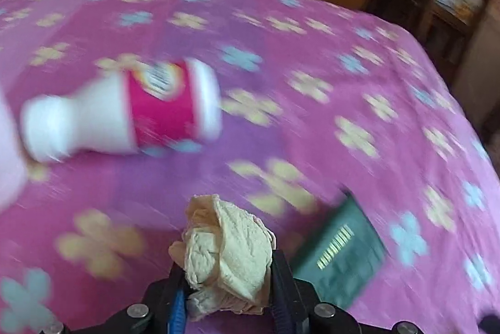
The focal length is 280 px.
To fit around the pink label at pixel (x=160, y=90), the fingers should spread 0.031 m.
